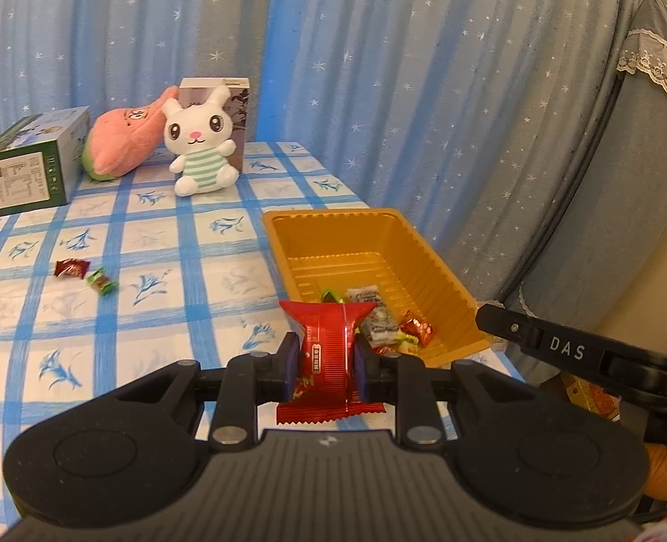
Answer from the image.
How far does the gold tray near (318, 244) sit from the white rabbit plush near (201, 147)? Report lengths in inches. Round it.
11 inches

How far does the grey box near (238, 107) sit from the red snack packet near (326, 356)? Report lengths in inches. Round it.
23 inches

How far does the pink plush near (122, 142) sit from the surface at (575, 419)? Report lengths in inches. Round it.
27 inches

How far does the surface at (508, 42) sit from the surface at (422, 350)? Report lengths in inches. Round it.
37 inches

How far does the surface at (321, 46) sit from the surface at (88, 384)? Report lengths in inches. Round it.
33 inches

How far does the surface at (233, 341) sit from the surface at (284, 198)? Report lengths in inches. Round it.
13 inches

The surface at (321, 46) is less than 10 inches from camera, true? Return a boolean.
false

